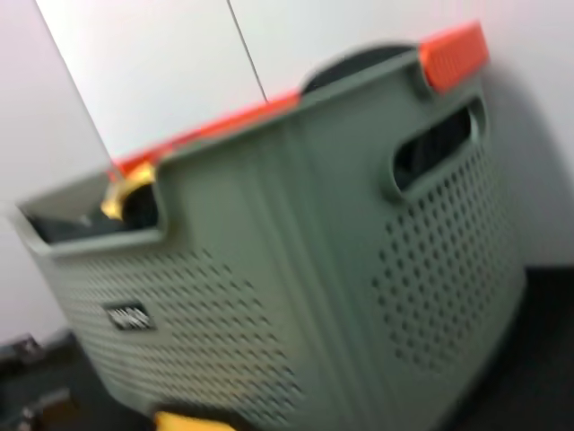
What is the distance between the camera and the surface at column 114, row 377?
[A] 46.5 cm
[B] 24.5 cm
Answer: A
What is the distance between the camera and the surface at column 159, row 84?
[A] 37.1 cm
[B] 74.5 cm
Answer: B
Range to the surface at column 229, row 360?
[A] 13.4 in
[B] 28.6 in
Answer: A
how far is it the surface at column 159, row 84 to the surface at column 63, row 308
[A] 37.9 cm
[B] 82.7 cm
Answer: A
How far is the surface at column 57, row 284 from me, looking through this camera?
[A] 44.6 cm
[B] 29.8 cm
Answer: A
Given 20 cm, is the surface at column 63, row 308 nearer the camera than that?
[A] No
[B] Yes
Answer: A
